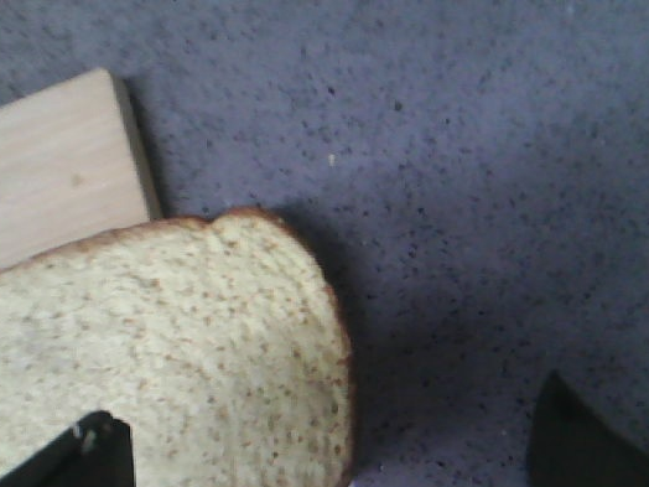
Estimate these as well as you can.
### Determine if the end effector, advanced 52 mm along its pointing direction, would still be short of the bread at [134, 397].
Yes.

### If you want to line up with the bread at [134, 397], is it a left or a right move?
left

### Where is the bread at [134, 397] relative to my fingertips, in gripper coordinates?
Left: 61 mm / down: 32 mm / forward: 72 mm.

